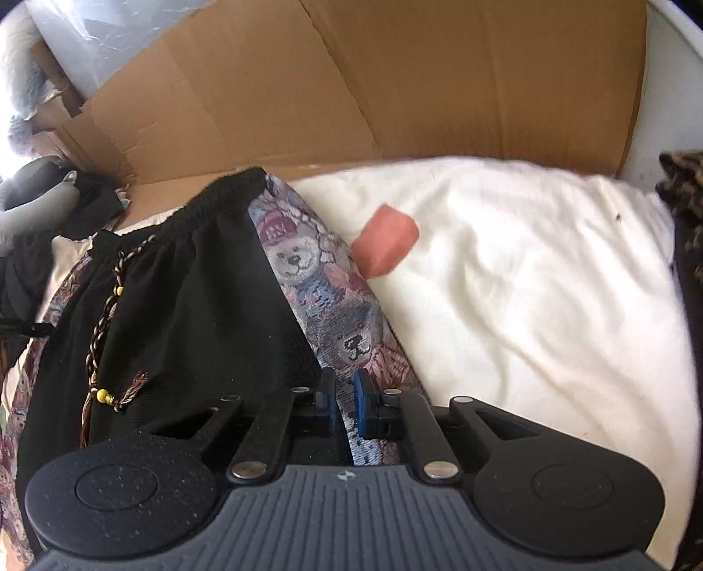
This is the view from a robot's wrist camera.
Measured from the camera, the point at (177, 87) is 11.6 inches away.
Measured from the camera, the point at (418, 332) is 6.9 inches away.
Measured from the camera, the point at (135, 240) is 11.6 inches away.
